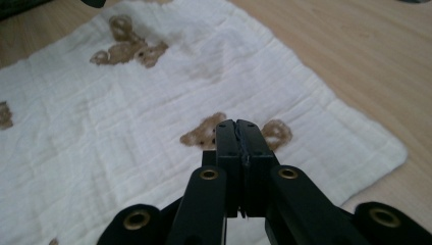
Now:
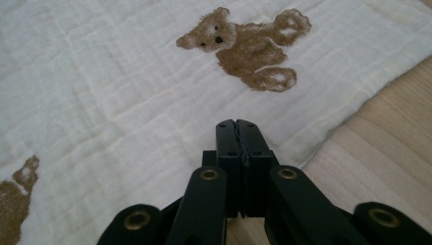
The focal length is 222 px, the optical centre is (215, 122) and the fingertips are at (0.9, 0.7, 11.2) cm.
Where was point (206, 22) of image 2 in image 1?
[206, 124]
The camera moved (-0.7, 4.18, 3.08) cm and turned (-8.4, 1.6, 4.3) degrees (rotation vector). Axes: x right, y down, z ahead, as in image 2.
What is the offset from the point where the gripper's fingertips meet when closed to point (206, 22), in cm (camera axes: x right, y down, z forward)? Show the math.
In image 1: (206, 124)
Lens distortion: small
Without the rotation = (206, 124) rotated by (8.4, -1.6, -4.3) degrees = (199, 92)
Disparity in y = 92 - 22 = 70 px
Pixels from centre = 92 - 122 = -30 px
Depth = (focal length * move down - pixels from centre * move ahead) / disparity = (222 * 4.18 - (-30) * 3.08) / 70 = (927.96 - (-92.4)) / 70 = 1020.36 / 70 = 14.6 cm
Right of the camera = (x - centre x) * depth / focal length = (206 - 215) * 14.6 / 222 = -0.6 cm
Down from the camera = (y - centre y) * depth / focal length = (22 - 122) * 14.6 / 222 = -6.6 cm
From the fingertips = (right, down, depth) - fingertips = (-0.6, -6.6, 14.6) - (0.9, 0.7, 11.2) = (-1.5, -7.3, 3.4) cm
Between the fingers? no
